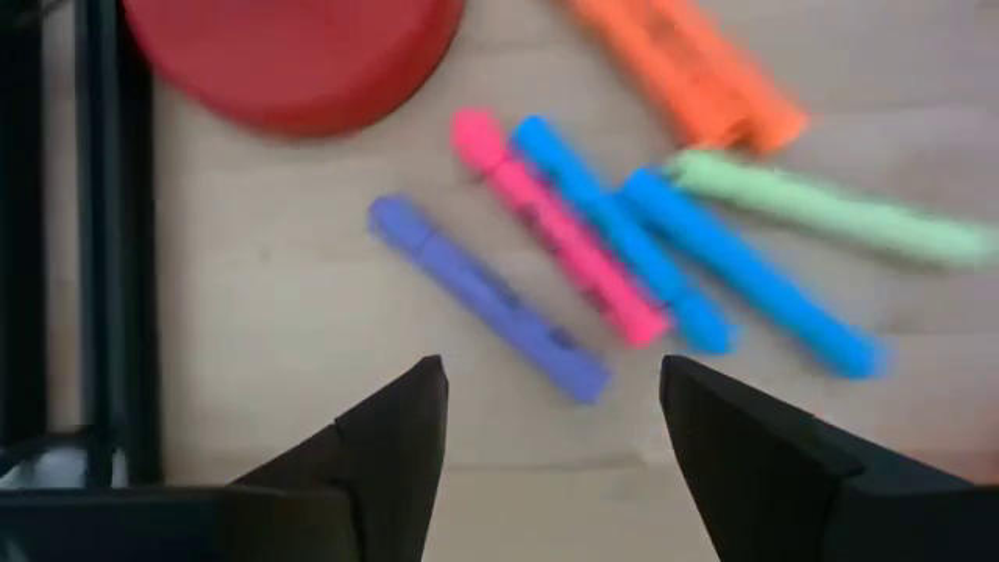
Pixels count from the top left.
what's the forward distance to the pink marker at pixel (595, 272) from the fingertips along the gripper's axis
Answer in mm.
about 104 millimetres
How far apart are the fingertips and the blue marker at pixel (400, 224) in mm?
about 132 millimetres
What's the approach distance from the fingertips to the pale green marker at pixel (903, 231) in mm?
about 102 millimetres
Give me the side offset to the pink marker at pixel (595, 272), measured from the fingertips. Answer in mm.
28 millimetres right
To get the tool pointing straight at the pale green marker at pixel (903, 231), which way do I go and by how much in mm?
151 millimetres right, 7 millimetres up
